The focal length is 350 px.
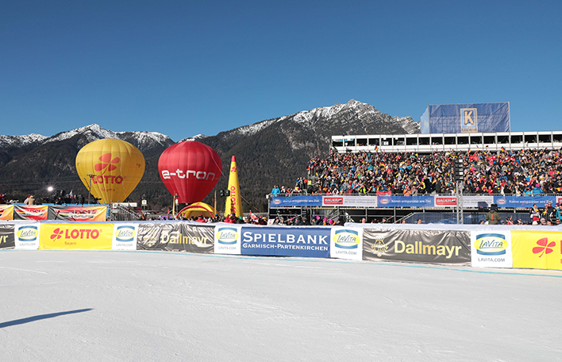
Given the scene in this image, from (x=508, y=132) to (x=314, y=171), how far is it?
32.1m

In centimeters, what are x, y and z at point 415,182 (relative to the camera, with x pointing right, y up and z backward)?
(1097, -16, -2880)

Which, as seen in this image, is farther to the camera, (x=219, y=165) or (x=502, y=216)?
(x=219, y=165)

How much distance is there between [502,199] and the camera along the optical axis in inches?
924

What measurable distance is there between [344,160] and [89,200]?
2475 centimetres

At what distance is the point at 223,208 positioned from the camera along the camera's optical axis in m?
77.4

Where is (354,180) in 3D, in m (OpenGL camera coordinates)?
(6.71, 0.04, -32.28)

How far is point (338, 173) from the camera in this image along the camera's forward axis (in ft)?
112

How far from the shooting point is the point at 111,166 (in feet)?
116

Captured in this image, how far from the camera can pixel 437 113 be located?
174 feet

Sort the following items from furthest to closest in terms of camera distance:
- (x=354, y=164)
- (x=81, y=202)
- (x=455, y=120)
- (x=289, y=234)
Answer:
(x=455, y=120), (x=354, y=164), (x=81, y=202), (x=289, y=234)

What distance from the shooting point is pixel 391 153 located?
41.2m

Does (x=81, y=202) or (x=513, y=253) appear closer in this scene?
(x=513, y=253)

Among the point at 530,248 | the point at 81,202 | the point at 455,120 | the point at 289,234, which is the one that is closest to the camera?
the point at 530,248

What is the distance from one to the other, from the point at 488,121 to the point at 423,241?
1850 inches

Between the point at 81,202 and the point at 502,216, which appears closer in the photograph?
the point at 502,216

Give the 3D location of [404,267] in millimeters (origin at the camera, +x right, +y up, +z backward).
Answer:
(4350, -3063, -12445)

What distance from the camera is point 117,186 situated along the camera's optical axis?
3572 centimetres

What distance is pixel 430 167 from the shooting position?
3472 cm

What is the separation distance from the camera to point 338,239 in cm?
1458

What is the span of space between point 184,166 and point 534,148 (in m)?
41.5

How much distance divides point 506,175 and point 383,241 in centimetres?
2204

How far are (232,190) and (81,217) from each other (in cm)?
1235
